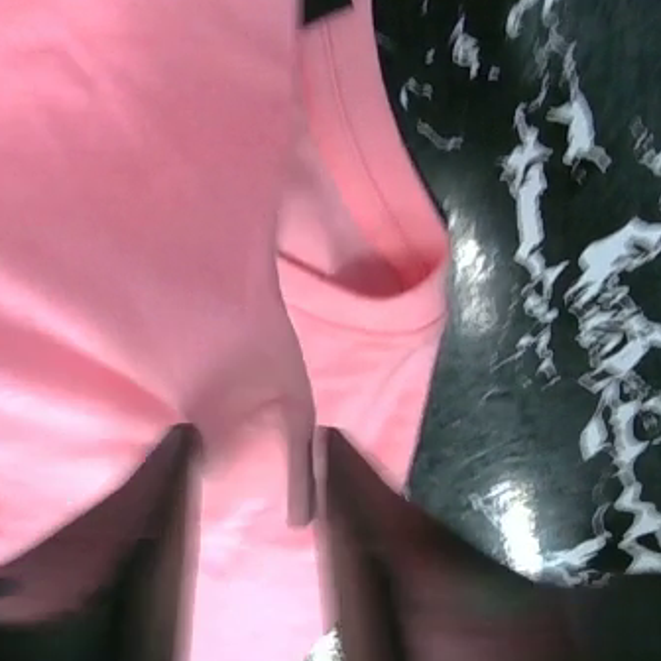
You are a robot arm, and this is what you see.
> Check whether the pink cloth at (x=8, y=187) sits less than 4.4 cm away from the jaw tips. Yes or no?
No
